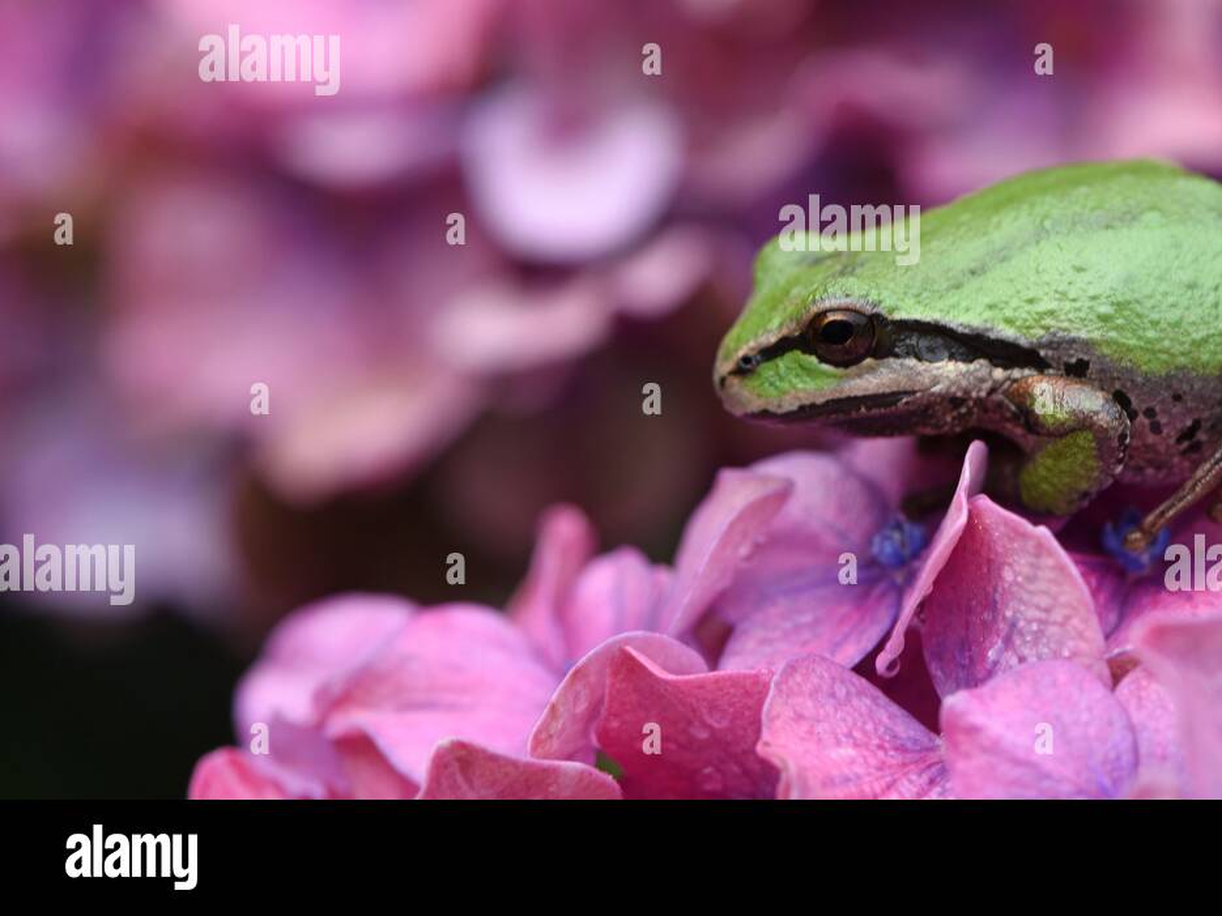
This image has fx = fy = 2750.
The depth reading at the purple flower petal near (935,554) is 12 cm.
